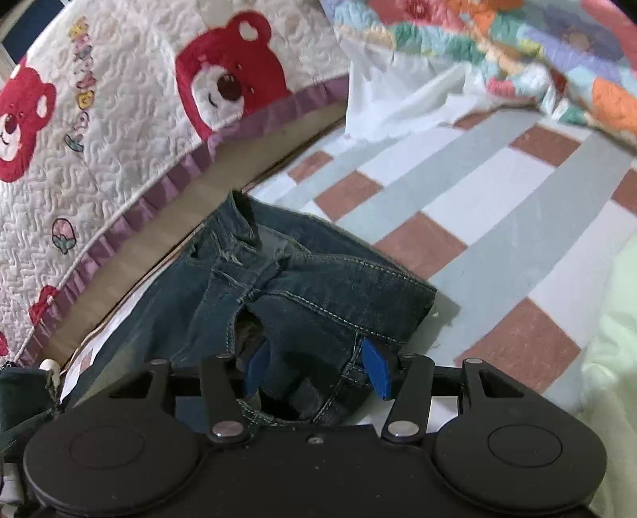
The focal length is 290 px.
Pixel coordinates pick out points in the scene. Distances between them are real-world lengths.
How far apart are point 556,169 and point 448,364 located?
212mm

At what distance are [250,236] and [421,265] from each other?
0.220 m

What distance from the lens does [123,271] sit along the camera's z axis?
0.523 meters

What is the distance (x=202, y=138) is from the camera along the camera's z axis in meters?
0.418

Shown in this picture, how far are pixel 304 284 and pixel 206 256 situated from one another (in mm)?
234

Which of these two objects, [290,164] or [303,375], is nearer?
[303,375]

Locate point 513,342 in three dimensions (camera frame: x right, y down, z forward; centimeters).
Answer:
(12.1, 3.7, 15.2)

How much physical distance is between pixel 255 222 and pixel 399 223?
0.667 feet

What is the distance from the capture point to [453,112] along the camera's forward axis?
12.63 inches

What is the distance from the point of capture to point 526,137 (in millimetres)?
237

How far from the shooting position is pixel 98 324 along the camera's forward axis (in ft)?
1.860

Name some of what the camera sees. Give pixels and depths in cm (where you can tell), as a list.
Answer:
- sheet (478,223): 21.7 cm
- colourful patchwork quilt (518,52)

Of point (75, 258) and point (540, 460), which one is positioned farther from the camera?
point (75, 258)

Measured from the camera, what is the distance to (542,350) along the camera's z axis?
0.452ft

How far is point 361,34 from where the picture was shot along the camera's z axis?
1.054 feet

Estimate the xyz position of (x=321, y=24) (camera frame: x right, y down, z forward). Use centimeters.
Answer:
(0.9, -42.1, 35.7)

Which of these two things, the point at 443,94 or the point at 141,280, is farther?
the point at 141,280

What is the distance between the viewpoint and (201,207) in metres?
0.509
